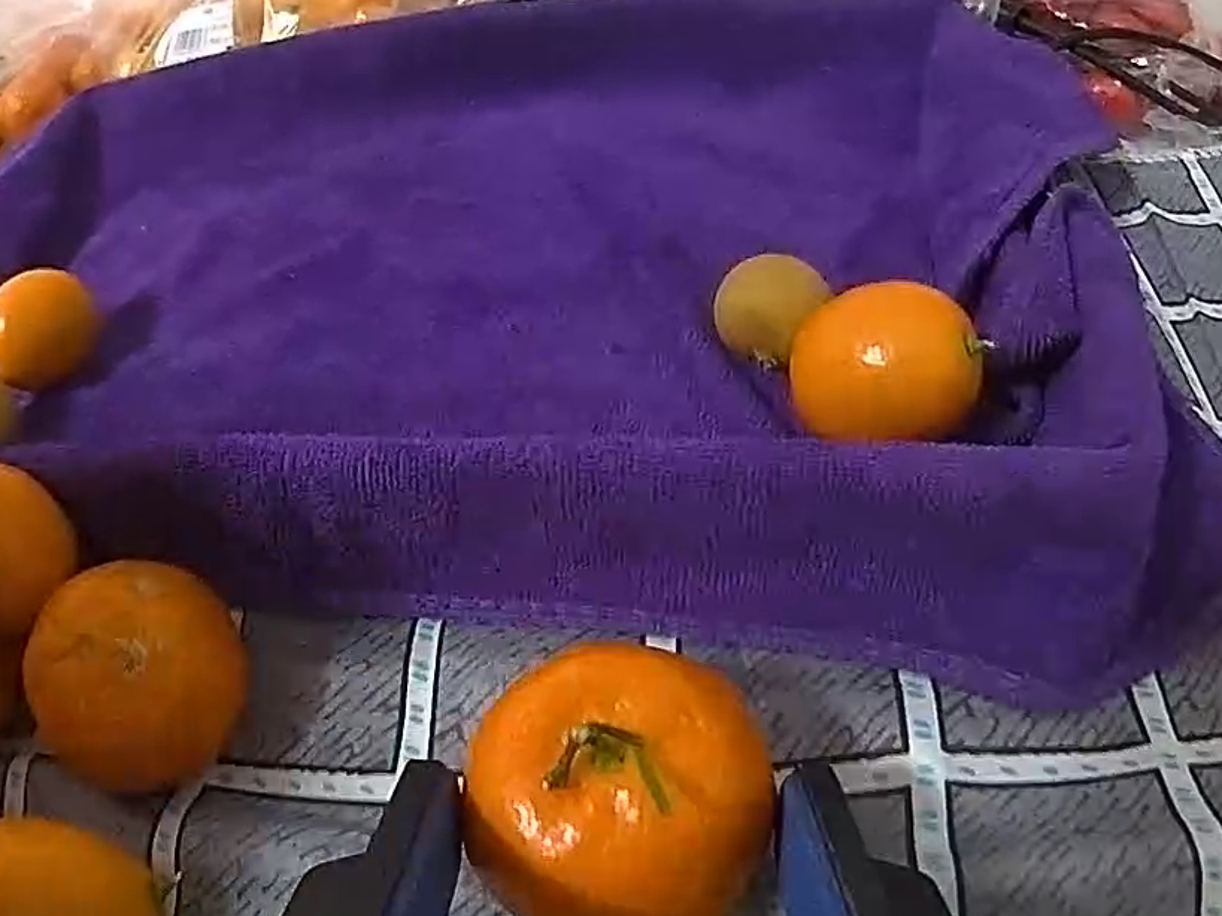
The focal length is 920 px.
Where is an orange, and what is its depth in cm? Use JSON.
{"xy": [621, 782], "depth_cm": 10.8}
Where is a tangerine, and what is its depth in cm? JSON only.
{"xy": [887, 364], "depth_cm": 15.2}
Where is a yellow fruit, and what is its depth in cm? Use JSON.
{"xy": [49, 910], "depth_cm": 11.5}
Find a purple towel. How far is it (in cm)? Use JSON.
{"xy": [415, 364], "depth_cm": 20.4}
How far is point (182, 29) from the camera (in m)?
0.326
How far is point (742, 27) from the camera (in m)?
0.251
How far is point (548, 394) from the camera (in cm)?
19.2
